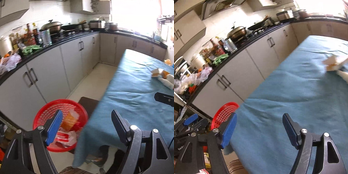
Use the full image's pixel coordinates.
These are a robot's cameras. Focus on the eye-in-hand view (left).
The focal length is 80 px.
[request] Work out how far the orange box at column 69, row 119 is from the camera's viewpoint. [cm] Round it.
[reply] 31
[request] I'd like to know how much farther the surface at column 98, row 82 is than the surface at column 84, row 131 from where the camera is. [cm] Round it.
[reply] 120
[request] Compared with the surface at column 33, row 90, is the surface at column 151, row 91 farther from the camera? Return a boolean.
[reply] False
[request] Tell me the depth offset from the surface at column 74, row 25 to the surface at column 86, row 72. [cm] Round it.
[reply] 48
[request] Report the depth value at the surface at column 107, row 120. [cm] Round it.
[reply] 18
